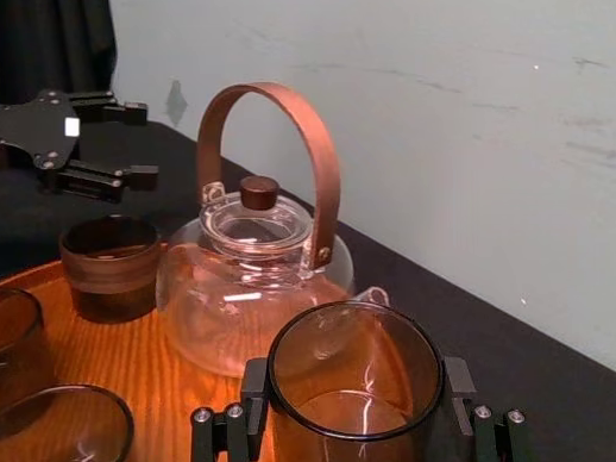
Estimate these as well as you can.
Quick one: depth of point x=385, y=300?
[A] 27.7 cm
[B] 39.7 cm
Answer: A
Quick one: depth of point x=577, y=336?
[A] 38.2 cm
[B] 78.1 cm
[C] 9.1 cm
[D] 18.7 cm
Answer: A
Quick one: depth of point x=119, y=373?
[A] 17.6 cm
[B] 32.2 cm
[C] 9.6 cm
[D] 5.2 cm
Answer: B
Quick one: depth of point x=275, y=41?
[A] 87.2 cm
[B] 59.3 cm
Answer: B
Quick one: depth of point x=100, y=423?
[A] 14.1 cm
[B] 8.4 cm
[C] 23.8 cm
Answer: C
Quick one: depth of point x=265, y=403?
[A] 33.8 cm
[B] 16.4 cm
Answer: B
